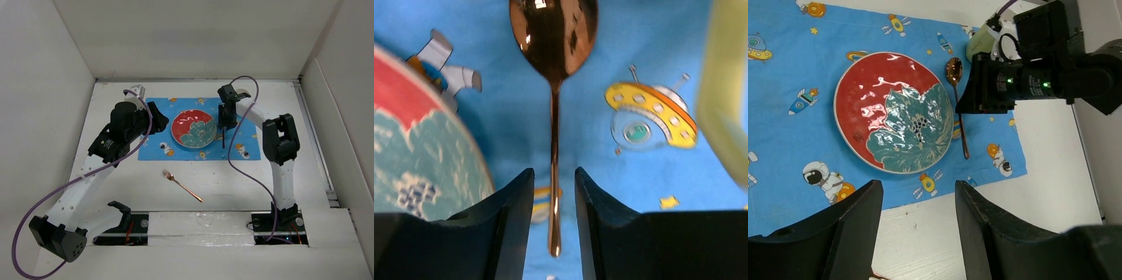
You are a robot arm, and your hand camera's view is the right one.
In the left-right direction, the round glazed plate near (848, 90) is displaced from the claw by 116 millimetres to the left.
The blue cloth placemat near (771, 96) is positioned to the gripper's left.
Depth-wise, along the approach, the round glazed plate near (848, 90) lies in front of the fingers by 249 millimetres.
